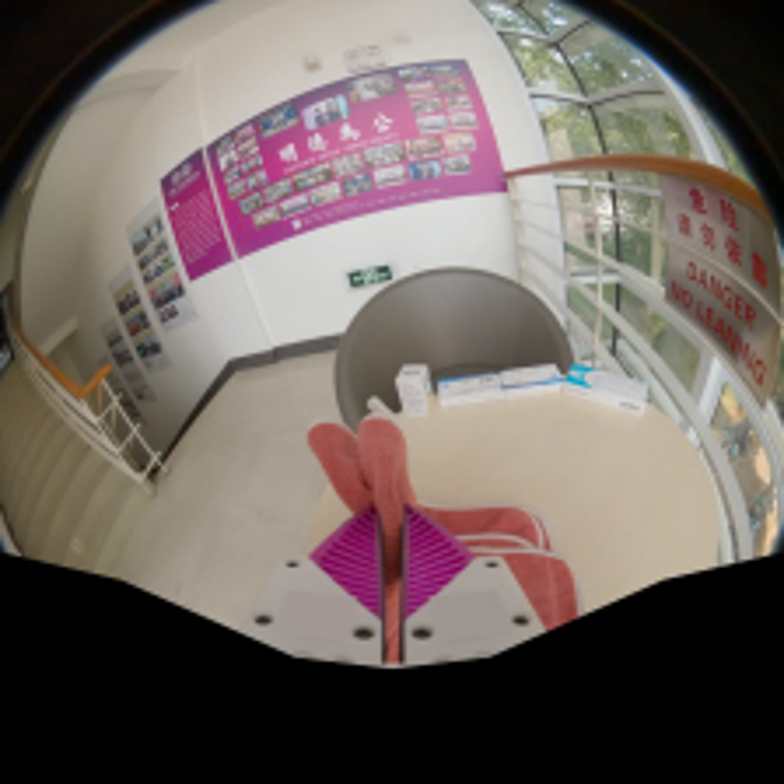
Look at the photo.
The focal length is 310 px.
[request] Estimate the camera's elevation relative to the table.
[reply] 33.2 centimetres
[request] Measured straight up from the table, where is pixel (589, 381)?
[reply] 2.2 centimetres
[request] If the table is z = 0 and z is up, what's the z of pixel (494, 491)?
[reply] 0.0 centimetres
